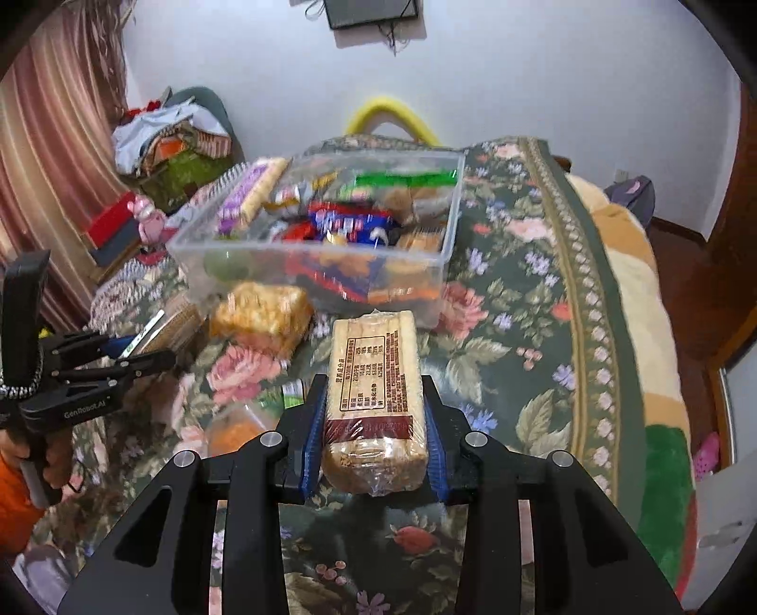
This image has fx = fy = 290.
What is the position of the wafer pack in inches, measured from the camera along the axes x right, y down, z forward?
Answer: (0.0, 1.2, 4.2)
